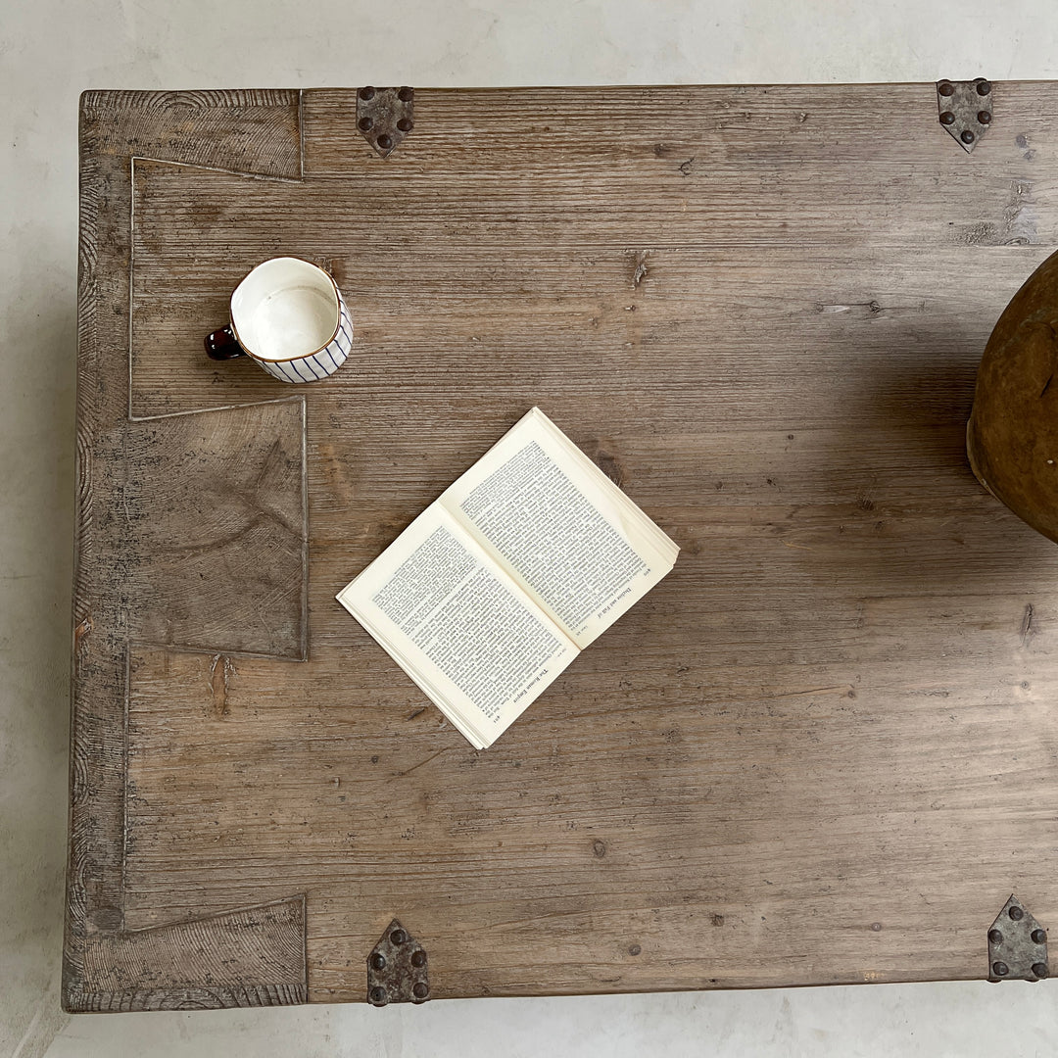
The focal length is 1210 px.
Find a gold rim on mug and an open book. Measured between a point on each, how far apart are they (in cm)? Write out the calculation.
Gold rim on mug: pixel (301, 354), depth ~ 99.2 cm
Open book: pixel (509, 576), depth ~ 99.9 cm
Difference in the image plane ~ 25.1 cm
Depth difference = 99.9 - 99.2 = 0.7 cm
Straight-line distance = sqrt(difference in the image plane**2 + depth difference**2) = sqrt(25.1**2 + 0.7**2) = 25.1 cm
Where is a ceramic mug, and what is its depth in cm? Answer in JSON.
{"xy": [287, 321], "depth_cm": 99.4}
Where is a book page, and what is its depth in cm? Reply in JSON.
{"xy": [458, 626], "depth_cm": 99.4}
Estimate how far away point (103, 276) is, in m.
1.01
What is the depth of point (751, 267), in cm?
102.4
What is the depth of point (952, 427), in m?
1.02
